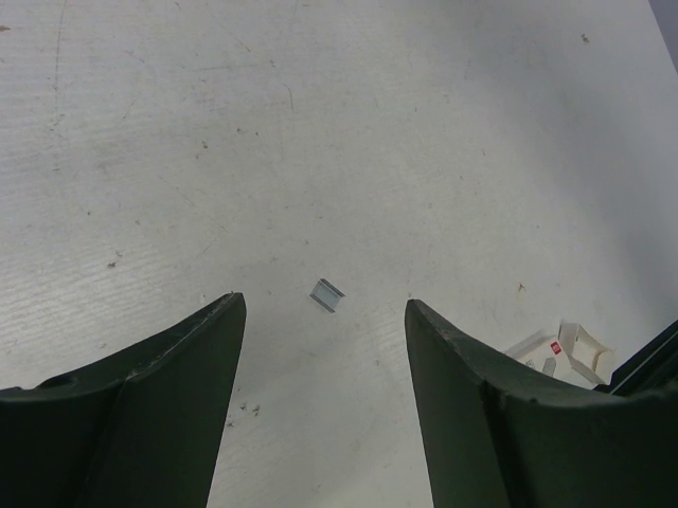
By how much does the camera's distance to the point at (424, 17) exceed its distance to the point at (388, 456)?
The gap is 3 inches.
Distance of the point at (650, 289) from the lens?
17 inches, roughly.
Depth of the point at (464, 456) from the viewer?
Somewhere near 3 inches.
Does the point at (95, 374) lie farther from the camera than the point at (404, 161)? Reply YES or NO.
NO.
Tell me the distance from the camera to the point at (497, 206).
Depth: 13 inches.
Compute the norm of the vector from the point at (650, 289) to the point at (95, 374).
Approximately 20 inches.
